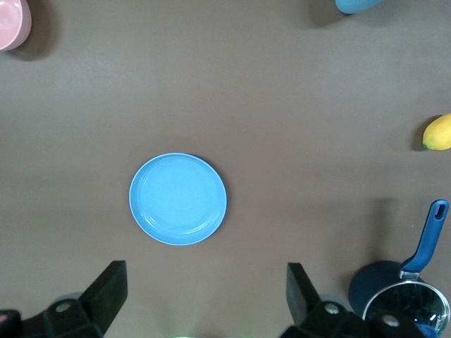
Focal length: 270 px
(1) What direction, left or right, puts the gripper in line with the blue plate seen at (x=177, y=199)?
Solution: left
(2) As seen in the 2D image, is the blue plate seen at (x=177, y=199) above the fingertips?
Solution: yes
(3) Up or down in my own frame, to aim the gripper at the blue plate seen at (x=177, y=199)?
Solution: down
